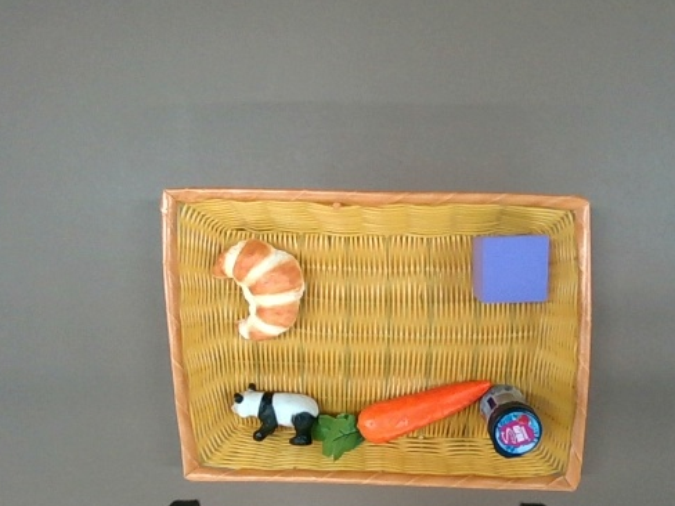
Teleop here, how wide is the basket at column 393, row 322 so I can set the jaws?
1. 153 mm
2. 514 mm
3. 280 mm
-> 3
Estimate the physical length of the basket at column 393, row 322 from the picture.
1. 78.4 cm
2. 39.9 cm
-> 2
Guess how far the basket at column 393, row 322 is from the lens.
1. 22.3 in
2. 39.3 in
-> 1
